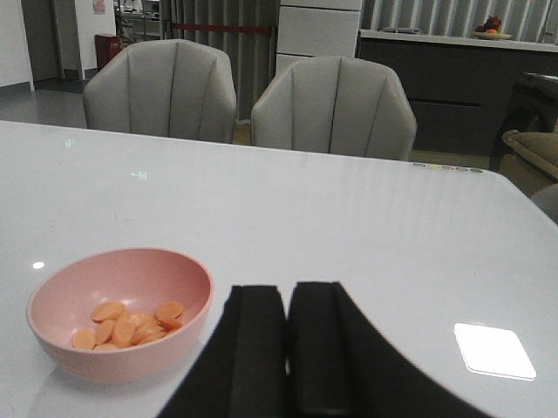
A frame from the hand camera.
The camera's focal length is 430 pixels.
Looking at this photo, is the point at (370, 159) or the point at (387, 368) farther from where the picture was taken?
The point at (370, 159) is farther.
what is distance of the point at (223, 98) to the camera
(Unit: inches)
Around 50.4 in.
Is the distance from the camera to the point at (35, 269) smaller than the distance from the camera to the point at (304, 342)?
No
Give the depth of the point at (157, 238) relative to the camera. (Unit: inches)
It's about 20.8 in away.
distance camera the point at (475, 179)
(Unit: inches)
Roughly 31.8 in.
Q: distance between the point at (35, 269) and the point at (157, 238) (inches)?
5.2 in or so.
